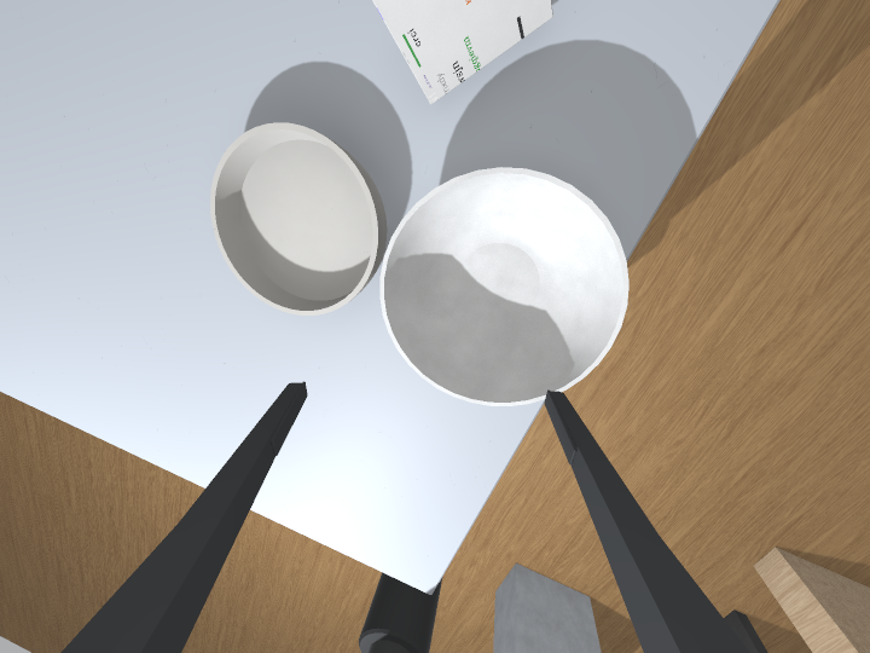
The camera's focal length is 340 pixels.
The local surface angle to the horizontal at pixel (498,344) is 38 degrees.
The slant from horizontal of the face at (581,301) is 51 degrees.
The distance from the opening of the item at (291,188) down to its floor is 0.022 m.
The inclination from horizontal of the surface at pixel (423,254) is 51 degrees.
